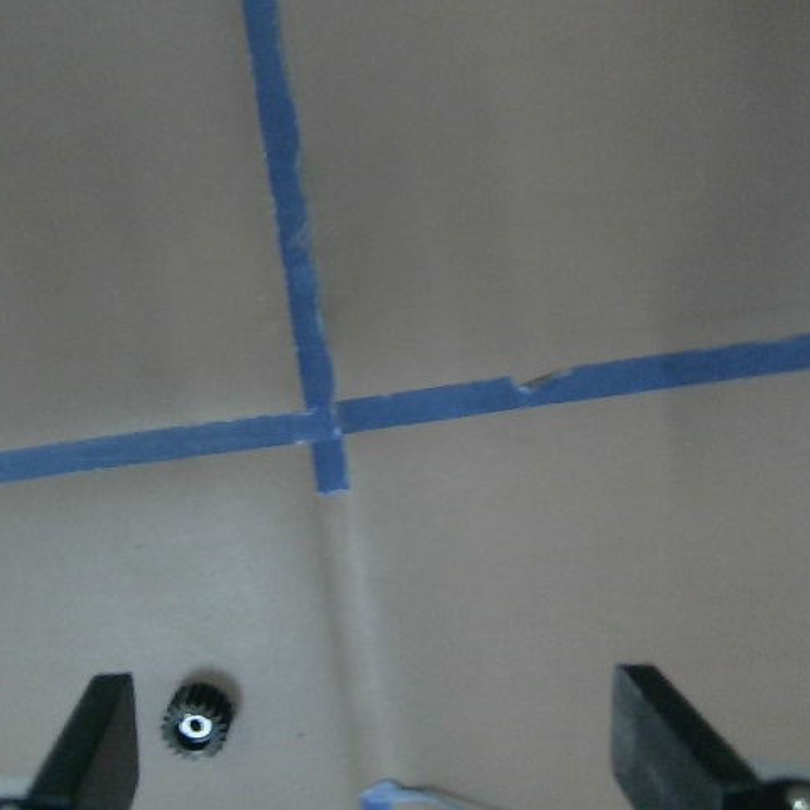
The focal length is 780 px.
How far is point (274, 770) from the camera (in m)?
0.258
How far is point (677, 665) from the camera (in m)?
0.237
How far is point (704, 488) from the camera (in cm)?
22.4
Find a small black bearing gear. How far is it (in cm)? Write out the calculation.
Position in the image: (196, 724)
Opposite edges: (168, 710), (227, 730)
Span in pixels = √((227 - 168)² + (730 - 710)²) = 62 px
Actual span ≈ 2.0 cm
Distance from the camera = focal length · actual span / span in pixels = 780 · 2.0 / 62 = 25.2 cm
